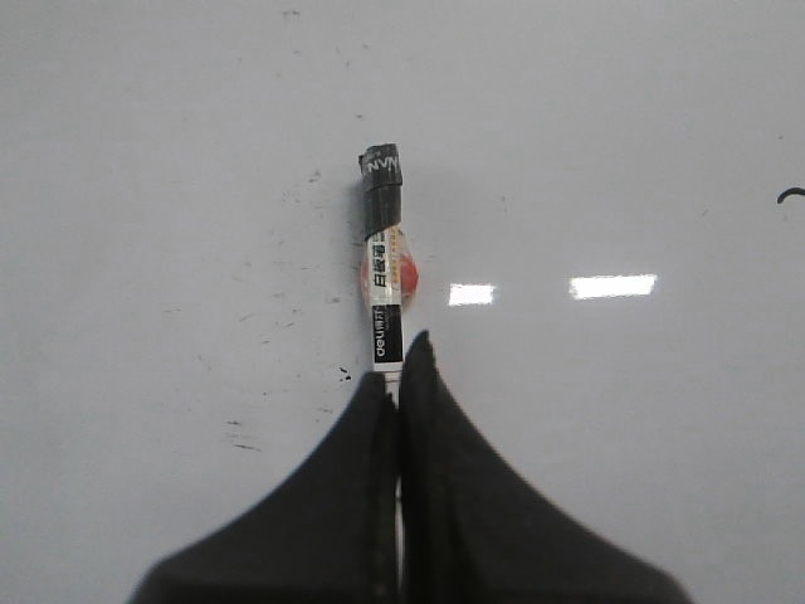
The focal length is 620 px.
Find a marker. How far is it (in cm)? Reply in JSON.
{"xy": [381, 173], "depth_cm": 30.5}
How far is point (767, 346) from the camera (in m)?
0.319
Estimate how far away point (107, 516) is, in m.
0.319
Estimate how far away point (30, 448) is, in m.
0.324
